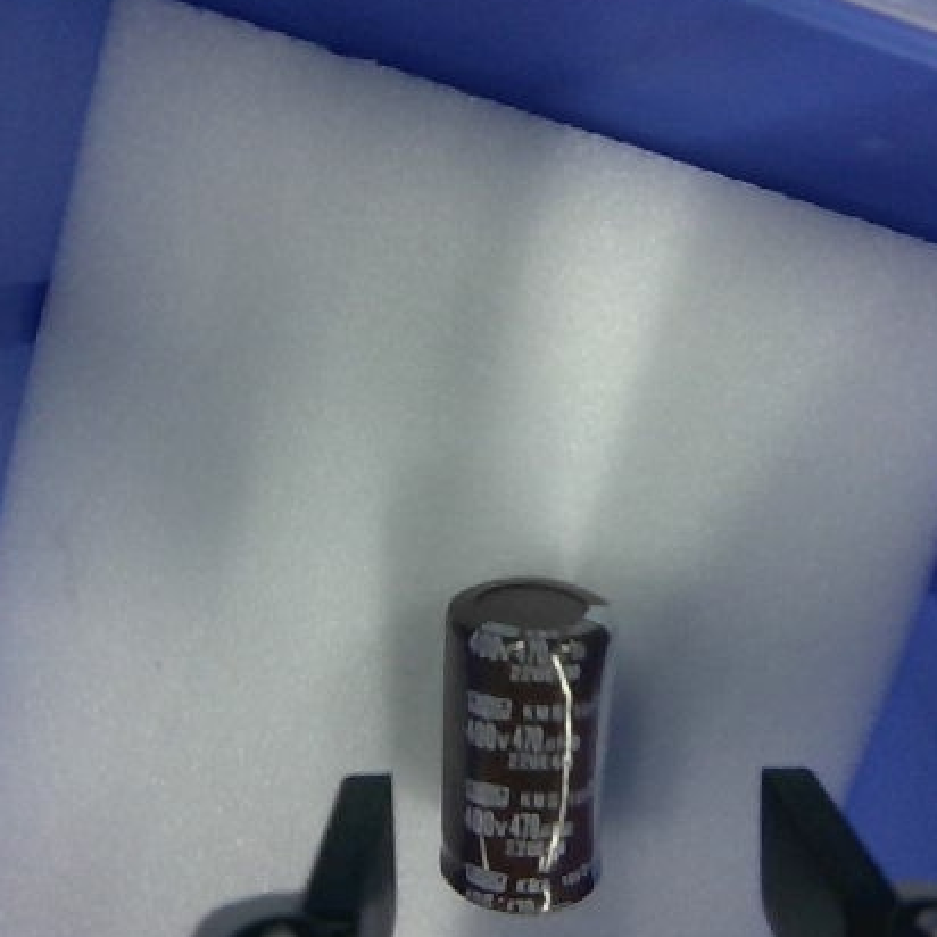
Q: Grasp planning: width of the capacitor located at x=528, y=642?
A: It measures about 30 millimeters.
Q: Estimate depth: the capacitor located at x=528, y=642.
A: About 193 millimeters.
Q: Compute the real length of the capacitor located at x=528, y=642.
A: Best guess, 63 millimeters.
